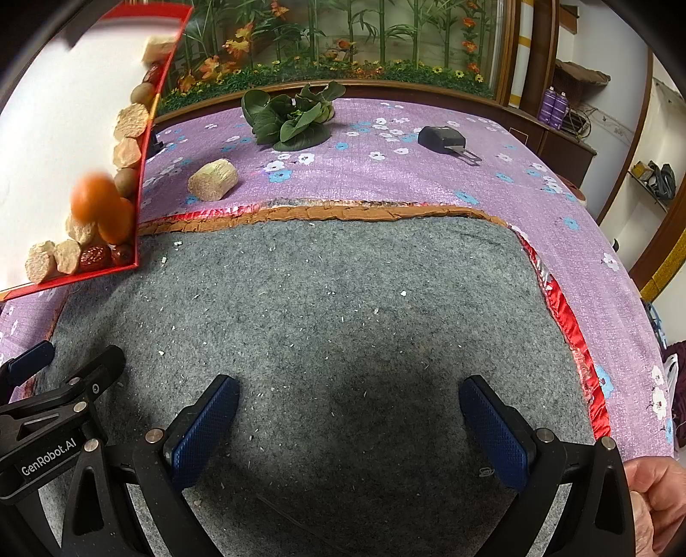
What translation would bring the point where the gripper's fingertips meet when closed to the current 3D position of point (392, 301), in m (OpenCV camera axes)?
(0.024, -0.038, 0.009)

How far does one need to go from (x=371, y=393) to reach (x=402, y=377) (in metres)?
0.016

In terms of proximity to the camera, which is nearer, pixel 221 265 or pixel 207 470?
pixel 207 470

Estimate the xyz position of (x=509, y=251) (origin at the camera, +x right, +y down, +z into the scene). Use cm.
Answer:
(10.7, -3.5, 14.5)

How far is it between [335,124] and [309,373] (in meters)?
0.383

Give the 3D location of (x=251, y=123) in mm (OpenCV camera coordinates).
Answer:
(-116, -225, 257)

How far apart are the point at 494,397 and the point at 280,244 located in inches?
5.66

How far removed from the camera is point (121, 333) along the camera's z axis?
0.412 ft

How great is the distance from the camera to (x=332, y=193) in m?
0.201

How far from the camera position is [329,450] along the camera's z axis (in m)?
0.097

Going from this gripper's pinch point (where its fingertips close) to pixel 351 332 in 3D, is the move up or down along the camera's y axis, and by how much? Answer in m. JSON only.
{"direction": "up", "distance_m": 0.023}

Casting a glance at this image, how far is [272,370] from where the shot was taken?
0.117 metres

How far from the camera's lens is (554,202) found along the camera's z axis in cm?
21.5

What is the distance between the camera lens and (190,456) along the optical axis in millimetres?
61

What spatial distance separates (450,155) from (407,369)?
28.5 cm

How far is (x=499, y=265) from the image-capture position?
14.5 centimetres

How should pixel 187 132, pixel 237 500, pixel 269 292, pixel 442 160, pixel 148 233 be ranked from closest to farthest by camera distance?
pixel 237 500 < pixel 269 292 < pixel 148 233 < pixel 442 160 < pixel 187 132

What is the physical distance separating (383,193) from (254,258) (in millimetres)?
119

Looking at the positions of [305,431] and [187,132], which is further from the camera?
[187,132]

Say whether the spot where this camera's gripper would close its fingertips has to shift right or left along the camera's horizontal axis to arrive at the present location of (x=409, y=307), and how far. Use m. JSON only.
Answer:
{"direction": "right", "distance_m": 0.033}

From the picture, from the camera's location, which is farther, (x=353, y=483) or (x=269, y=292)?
(x=269, y=292)

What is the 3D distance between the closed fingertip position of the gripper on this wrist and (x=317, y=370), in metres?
0.019

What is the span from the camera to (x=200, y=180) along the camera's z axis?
0.633 feet

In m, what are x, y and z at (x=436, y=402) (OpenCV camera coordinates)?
(0.041, 0.043, 0.107)

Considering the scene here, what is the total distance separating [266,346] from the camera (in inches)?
4.89

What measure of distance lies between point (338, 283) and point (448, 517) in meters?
0.130

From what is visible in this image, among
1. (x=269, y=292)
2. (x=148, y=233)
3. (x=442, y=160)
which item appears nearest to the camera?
(x=269, y=292)
